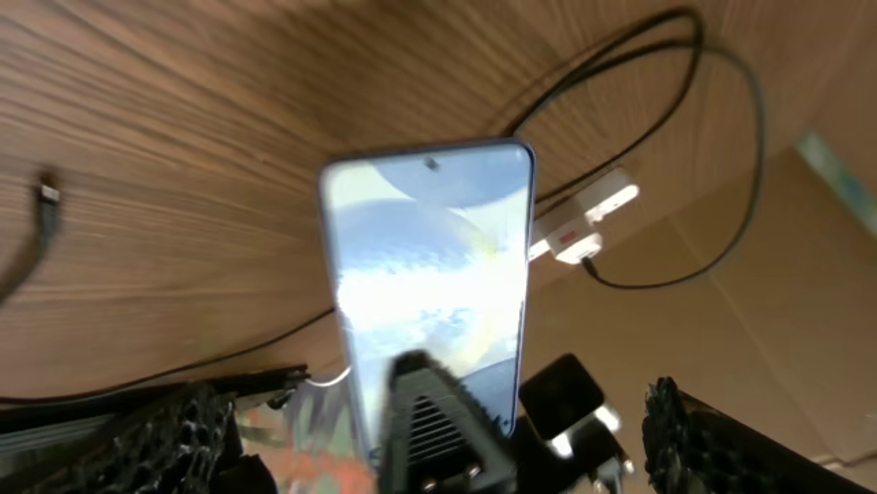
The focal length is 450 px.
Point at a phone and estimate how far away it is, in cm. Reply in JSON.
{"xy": [428, 207], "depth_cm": 14.7}
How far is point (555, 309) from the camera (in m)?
0.866
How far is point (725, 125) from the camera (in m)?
0.484
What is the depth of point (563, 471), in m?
0.222
